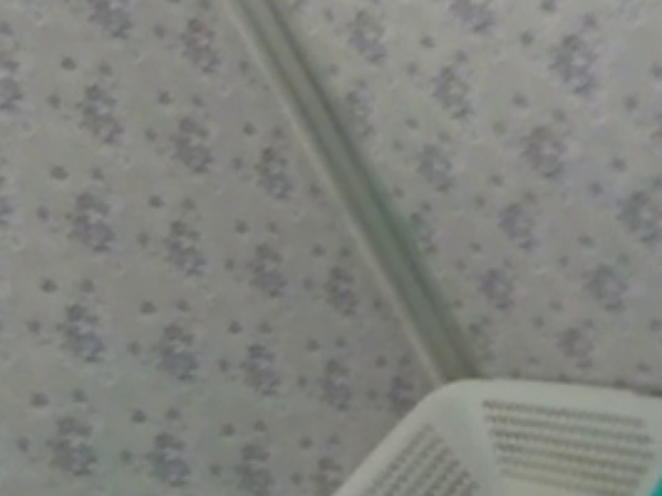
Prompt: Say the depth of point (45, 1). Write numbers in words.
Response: seventy-three centimetres

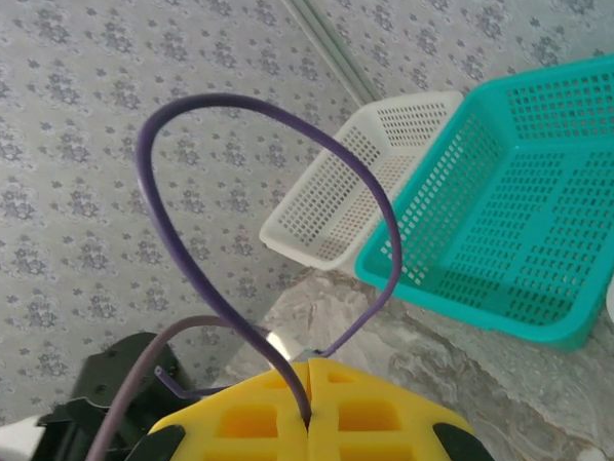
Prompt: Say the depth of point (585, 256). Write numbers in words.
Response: forty-three centimetres

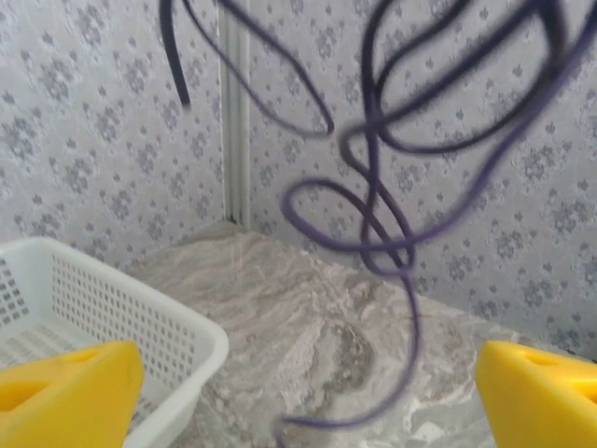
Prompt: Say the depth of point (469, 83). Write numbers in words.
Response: fifty-one centimetres

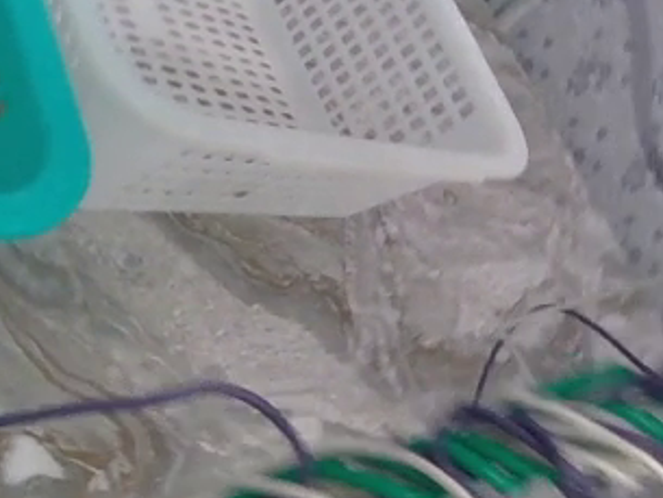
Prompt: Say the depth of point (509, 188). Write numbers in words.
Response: sixty-seven centimetres

